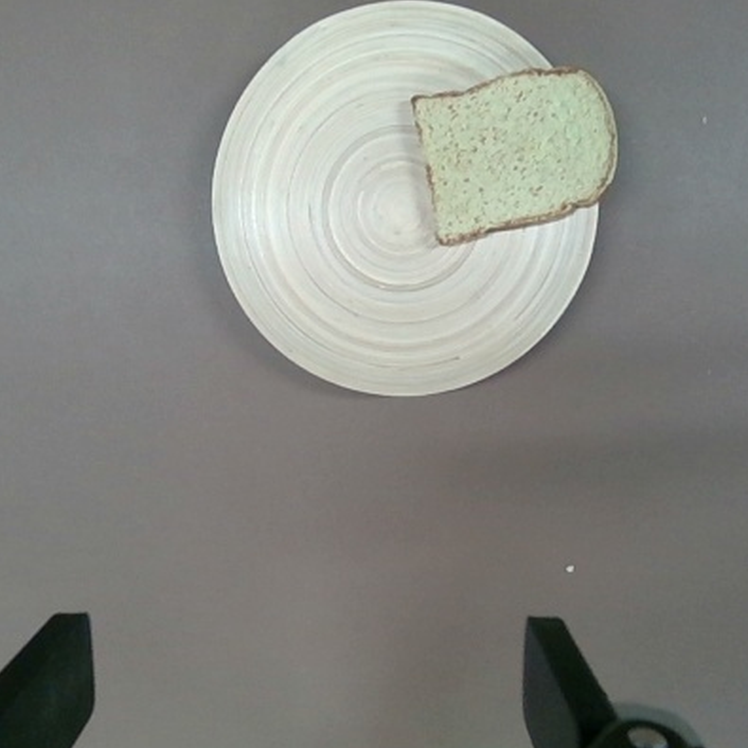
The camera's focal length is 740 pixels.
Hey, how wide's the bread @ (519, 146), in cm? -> 14.1 centimetres, roughly.
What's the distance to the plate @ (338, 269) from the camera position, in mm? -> That's 607 millimetres.
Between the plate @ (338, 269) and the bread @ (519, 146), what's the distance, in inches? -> Around 6.7 inches, point to point.
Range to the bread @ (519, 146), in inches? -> 21.8 inches or so.
